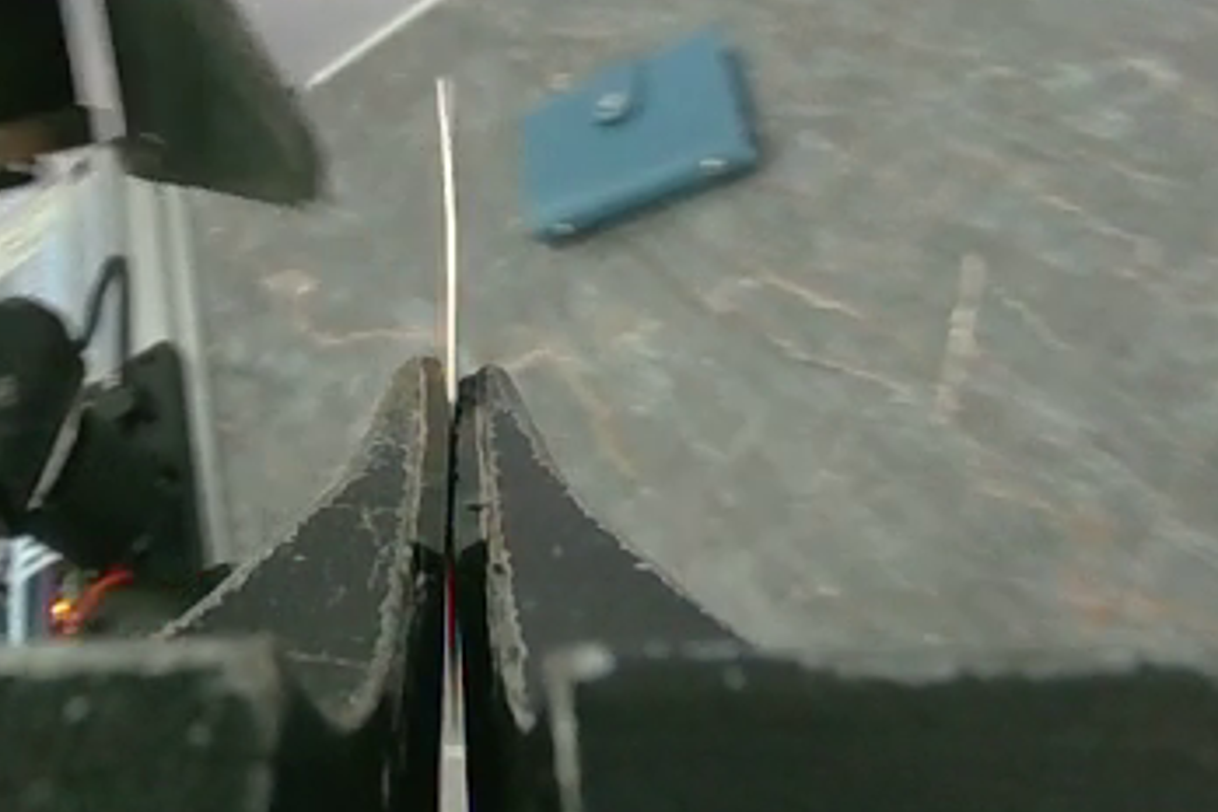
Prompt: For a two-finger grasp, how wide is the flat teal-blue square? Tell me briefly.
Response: The estimated width of the flat teal-blue square is 10.6 centimetres.

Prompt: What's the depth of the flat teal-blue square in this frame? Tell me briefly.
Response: The range from the camera to the flat teal-blue square is 59.9 centimetres.

